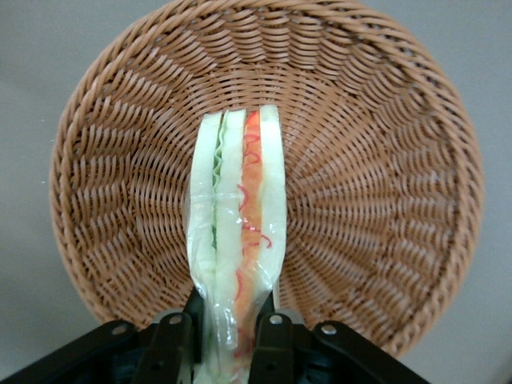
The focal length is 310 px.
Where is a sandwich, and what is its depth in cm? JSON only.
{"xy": [238, 232], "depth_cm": 14.6}
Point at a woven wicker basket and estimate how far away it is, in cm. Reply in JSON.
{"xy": [384, 160], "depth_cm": 24.1}
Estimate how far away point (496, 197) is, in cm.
25.7
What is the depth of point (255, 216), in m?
0.149
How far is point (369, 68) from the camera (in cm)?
20.1
